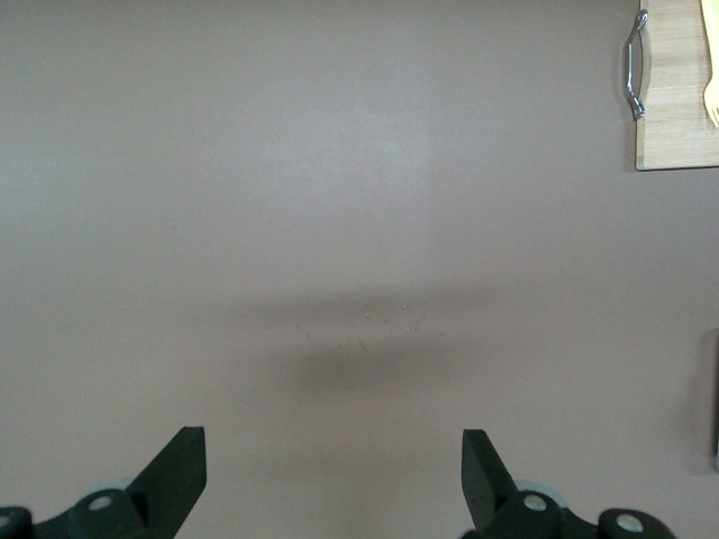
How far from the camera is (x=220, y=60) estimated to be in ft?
1.684

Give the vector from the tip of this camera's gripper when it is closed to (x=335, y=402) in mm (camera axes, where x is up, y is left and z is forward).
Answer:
(-107, 26, 412)

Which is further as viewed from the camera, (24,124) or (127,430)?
(127,430)

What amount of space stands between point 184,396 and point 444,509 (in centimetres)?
38.5

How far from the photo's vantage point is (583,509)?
0.594m

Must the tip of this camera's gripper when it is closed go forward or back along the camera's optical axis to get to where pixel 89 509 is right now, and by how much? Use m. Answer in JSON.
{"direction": "back", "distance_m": 0.063}

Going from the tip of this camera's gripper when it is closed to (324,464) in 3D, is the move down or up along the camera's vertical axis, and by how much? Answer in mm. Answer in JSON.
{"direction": "down", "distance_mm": 196}

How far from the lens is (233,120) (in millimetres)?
523

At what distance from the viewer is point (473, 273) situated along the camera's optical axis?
0.548 metres

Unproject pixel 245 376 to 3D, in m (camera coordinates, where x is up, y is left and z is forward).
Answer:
(-0.135, 0.155, 0.572)

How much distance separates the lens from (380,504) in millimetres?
597

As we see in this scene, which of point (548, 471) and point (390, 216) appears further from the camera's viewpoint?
point (548, 471)

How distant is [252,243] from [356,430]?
28.3cm

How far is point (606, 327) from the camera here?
1.827ft

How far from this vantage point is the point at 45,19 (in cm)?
50.9

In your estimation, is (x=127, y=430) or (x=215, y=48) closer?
(x=215, y=48)

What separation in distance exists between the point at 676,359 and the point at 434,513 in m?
0.382

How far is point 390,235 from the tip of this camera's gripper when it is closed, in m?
0.396

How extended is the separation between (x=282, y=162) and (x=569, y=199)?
35.4 cm

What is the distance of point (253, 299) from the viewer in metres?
0.556

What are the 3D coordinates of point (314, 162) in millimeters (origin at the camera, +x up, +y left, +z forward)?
(137, 60, 530)

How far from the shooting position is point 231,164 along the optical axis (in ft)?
1.742

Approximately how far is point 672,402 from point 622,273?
0.625 ft

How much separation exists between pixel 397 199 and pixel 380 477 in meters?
0.374

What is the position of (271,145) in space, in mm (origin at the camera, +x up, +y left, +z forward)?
(156, 111, 527)
